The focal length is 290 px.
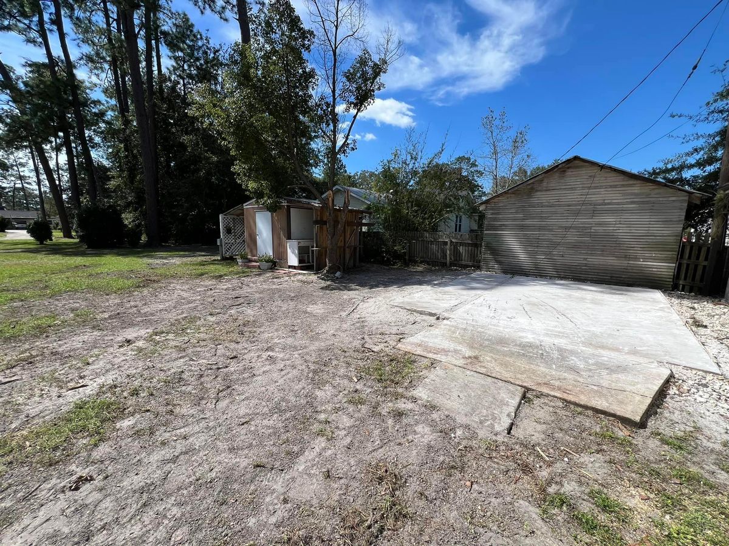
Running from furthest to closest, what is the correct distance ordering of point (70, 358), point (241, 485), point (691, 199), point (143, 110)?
point (143, 110)
point (691, 199)
point (70, 358)
point (241, 485)

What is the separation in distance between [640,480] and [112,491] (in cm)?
329

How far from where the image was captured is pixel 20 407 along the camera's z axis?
2521 millimetres

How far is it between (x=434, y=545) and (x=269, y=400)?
176cm

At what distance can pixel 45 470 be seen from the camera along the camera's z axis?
1.86 metres

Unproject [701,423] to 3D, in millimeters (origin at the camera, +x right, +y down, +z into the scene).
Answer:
(2830, 1266, 2404)

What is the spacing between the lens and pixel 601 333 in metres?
4.25

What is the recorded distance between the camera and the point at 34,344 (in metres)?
3.85

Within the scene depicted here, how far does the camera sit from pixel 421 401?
265 centimetres

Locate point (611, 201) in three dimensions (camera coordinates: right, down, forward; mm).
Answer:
(7167, -2089, 8320)

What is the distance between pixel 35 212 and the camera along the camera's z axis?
6269 centimetres

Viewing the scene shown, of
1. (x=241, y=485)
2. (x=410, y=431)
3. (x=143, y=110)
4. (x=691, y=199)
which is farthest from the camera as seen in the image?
(x=143, y=110)

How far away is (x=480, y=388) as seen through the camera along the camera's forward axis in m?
2.83

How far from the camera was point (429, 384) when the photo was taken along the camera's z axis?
9.65ft

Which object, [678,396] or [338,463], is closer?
[338,463]

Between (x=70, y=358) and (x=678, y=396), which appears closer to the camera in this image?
(x=678, y=396)

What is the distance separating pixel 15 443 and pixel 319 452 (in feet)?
7.31

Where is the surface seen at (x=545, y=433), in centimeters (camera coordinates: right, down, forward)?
(143, 127, 226)

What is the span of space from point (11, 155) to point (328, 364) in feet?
205

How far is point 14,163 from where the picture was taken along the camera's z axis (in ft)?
158

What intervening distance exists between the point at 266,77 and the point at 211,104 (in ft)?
7.26

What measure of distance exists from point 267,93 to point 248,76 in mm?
698

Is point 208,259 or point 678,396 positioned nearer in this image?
point 678,396
